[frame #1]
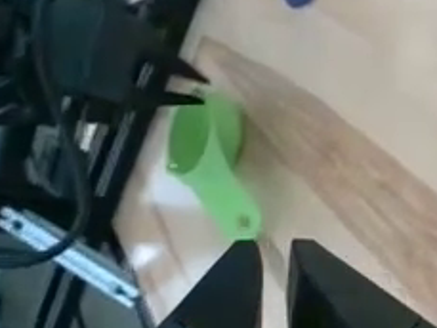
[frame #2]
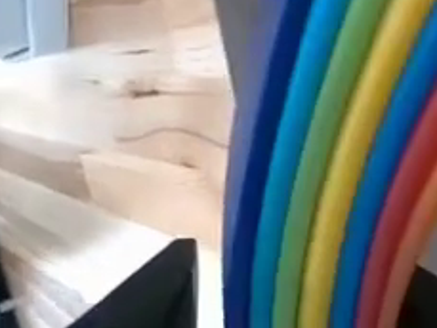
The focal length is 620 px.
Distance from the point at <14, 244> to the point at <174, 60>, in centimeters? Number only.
43.9

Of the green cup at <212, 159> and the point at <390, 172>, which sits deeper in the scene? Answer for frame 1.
green cup at <212, 159>

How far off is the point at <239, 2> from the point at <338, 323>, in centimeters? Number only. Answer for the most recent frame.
17.9

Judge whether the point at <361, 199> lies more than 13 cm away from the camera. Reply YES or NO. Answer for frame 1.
YES.

